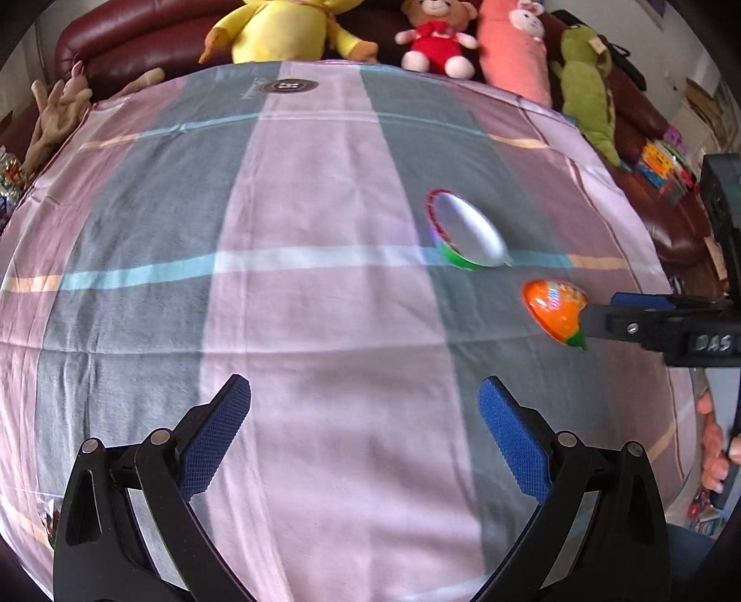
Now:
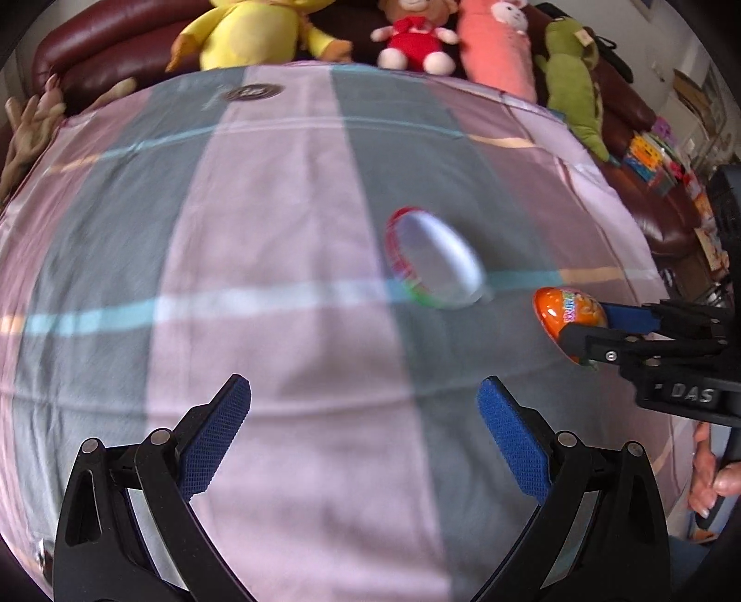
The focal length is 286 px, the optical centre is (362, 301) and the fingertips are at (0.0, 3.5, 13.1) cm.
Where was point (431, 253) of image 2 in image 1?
[462, 226]
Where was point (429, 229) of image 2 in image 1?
[459, 207]
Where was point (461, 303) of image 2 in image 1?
[489, 266]
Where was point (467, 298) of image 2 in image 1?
[493, 264]
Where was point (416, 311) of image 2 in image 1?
[448, 274]
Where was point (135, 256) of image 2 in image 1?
[188, 219]
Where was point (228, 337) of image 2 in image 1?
[286, 286]
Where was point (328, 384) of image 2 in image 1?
[376, 328]
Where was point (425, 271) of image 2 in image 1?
[458, 239]
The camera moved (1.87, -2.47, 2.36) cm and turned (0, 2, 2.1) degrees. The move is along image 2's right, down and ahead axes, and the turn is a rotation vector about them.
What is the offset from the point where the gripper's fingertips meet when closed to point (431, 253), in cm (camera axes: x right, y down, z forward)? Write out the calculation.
In image 1: (462, 226)
Lens distortion: too large to triangulate
Depth by eye ≈ 15.6 cm
Right of the camera ≈ 3.9 cm
Down from the camera ≈ -2.7 cm
Offset = (right, down, depth) − fingertips = (3.9, -2.7, 15.6) − (0.0, 3.5, 13.1) = (3.9, -6.2, 2.5) cm
Between the fingers? no
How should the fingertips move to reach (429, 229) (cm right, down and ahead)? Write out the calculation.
In image 1: (459, 207)
Lens distortion: too large to triangulate
Depth by eye ≈ 16.4 cm
Right of the camera ≈ 4.0 cm
Down from the camera ≈ -4.3 cm
Offset = (right, down, depth) − fingertips = (4.0, -4.3, 16.4) − (0.0, 3.5, 13.1) = (4.0, -7.8, 3.3) cm
Between the fingers? no
